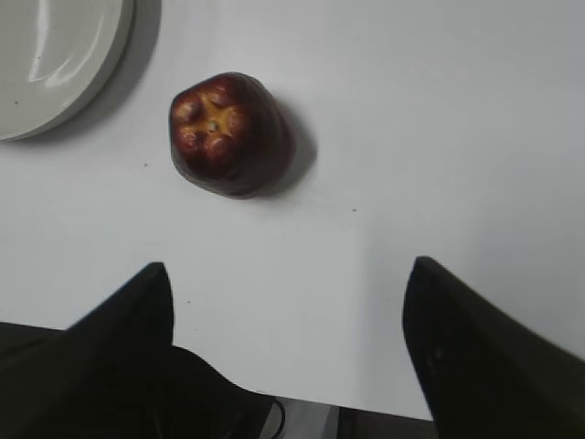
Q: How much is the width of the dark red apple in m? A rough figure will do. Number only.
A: 0.07
